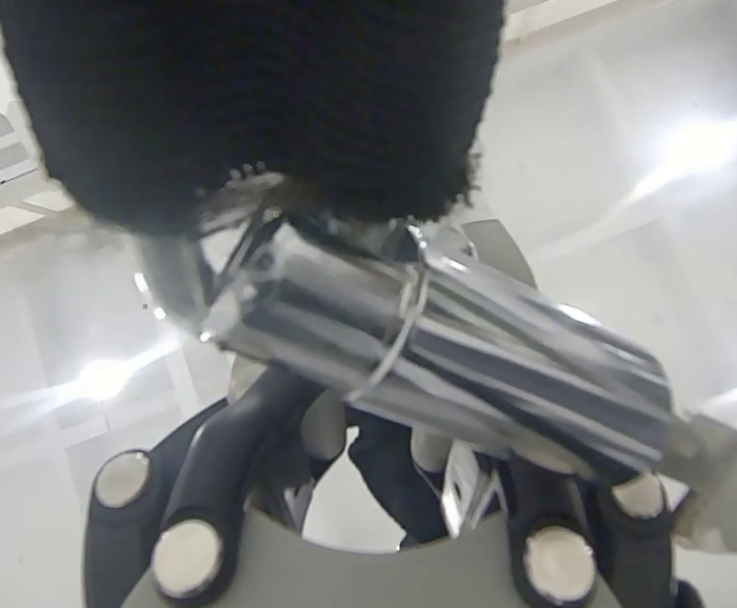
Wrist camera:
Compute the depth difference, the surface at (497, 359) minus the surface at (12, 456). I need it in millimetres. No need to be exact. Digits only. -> -4072
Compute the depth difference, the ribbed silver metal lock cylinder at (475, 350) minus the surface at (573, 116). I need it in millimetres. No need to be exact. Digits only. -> -3913
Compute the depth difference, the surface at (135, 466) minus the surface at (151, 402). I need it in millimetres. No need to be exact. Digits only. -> -4224
